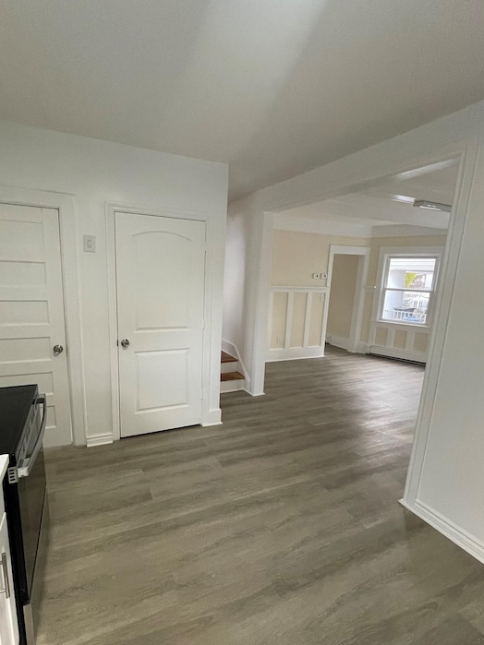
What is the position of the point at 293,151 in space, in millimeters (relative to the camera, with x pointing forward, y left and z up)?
(2657, -390, 1328)

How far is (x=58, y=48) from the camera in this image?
4.83ft

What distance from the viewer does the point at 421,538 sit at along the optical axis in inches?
79.1

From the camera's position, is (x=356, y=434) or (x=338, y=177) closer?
(x=338, y=177)

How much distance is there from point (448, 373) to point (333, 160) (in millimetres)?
1896

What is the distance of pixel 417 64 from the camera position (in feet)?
5.24

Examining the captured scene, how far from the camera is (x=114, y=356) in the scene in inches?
109

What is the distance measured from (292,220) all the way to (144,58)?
455cm

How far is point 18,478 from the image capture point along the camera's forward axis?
1082 millimetres

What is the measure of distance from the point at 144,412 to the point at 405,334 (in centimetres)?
539

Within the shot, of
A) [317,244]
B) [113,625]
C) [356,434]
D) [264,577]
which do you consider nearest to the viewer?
[113,625]

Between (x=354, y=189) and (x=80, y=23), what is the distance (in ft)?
7.11

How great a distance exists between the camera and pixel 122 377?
2836 millimetres

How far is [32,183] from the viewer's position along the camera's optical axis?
7.62 feet

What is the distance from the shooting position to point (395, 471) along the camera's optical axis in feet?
8.78

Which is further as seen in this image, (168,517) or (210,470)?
(210,470)

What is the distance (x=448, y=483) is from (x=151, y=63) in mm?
2839

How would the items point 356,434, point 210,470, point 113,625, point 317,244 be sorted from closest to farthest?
1. point 113,625
2. point 210,470
3. point 356,434
4. point 317,244

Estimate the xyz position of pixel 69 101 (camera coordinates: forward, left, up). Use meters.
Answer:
(1.92, 1.02, 1.29)

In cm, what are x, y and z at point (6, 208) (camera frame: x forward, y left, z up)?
(228, 170, 82)

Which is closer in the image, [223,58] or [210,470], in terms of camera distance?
[223,58]

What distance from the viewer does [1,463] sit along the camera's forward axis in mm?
1018

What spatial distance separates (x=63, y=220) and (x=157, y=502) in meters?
2.17
